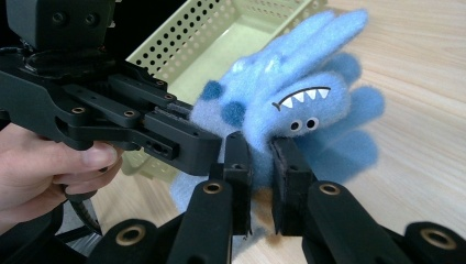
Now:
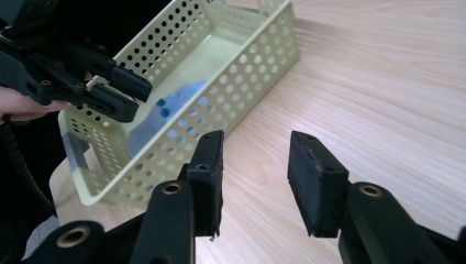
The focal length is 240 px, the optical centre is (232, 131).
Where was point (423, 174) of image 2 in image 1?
[455, 155]
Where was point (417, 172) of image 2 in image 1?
[448, 152]
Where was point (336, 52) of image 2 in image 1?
[366, 39]
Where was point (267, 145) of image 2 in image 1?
hidden
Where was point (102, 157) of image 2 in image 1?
hidden
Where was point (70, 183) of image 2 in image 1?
hidden
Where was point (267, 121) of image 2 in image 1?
hidden
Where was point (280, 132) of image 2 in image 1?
hidden
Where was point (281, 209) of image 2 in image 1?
hidden
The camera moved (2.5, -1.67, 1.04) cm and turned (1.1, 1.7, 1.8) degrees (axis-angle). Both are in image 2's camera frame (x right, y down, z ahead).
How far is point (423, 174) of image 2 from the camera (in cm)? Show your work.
In image 1: (455, 155)
Lens distortion: small
Corrected for the turn = (455, 155) rotated by (-1.1, -1.7, -1.8) degrees = (443, 152)
Parallax in y = 152 - 174 = -22 px
Pixels from centre = 152 - 131 = 21 px
Depth = (focal length · move down - pixels from centre · move ahead) / parallax = (240 · (-1.67) - 21 · 1.04) / (-22) = (-400.8 - 21.84) / (-22) = -422.64 / (-22) = 19.2 cm
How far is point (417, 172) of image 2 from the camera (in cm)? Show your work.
In image 1: (448, 152)
Lens distortion: small
Corrected for the turn = (448, 152) rotated by (-1.1, -1.7, -1.8) degrees = (436, 150)
Parallax in y = 150 - 172 = -22 px
Pixels from centre = 150 - 131 = 19 px
Depth = (focal length · move down - pixels from centre · move ahead) / parallax = (240 · (-1.67) - 19 · 1.04) / (-22) = (-400.8 - 19.76) / (-22) = -420.56 / (-22) = 19.1 cm
